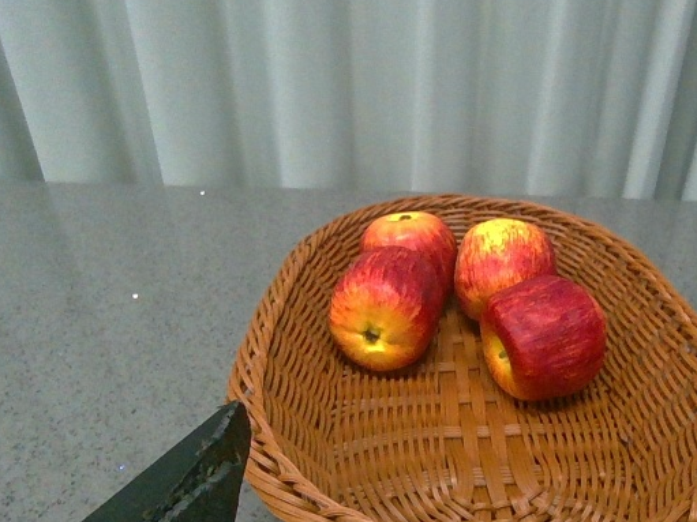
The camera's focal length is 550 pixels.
**You're looking through the wrist camera. How would you move to aim straight at the brown woven wicker basket at (469, 498) in millimeters? Tell me briefly.**
Roughly 15 millimeters to the right and 143 millimeters down.

**How far does the hand need to go straight ahead to be even with the apple at (543, 325) in millimeters? Tell me briefly.**
160 millimeters or so.

**The apple at (543, 325), relative to the gripper: left side or right side? Tell me briefly.**
Right, no doubt.

